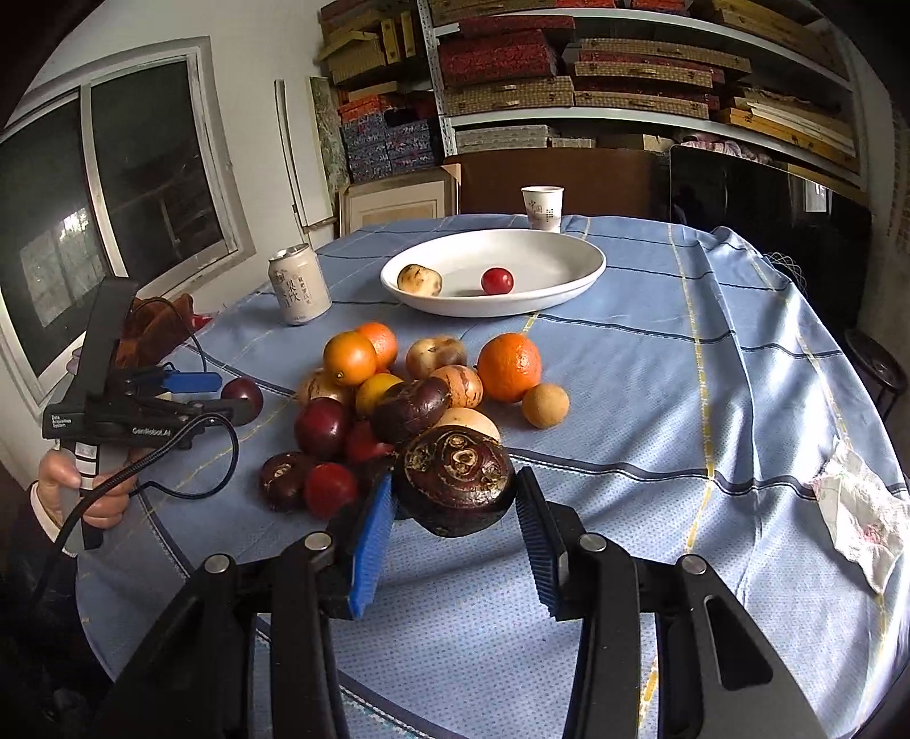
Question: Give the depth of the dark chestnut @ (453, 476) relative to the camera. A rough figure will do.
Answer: Depth: 109mm.

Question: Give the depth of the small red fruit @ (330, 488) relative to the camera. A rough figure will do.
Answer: Depth: 162mm.

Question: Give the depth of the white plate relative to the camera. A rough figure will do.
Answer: Depth: 409mm.

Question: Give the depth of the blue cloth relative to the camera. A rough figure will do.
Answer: Depth: 214mm.

